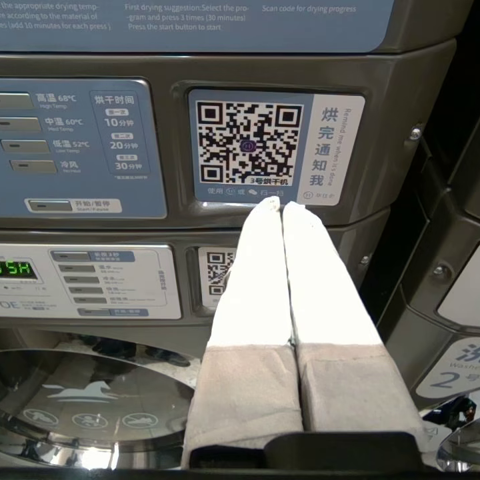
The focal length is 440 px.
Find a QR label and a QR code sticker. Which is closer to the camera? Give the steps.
QR label: at (215, 255), depth: about 34.5 cm
QR code sticker: at (248, 131), depth: about 25.8 cm
Comparison: 25.8 < 34.5
Closer to the camera: QR code sticker
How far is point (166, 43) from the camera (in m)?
0.21
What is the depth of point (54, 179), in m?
0.28
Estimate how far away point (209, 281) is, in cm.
37.1
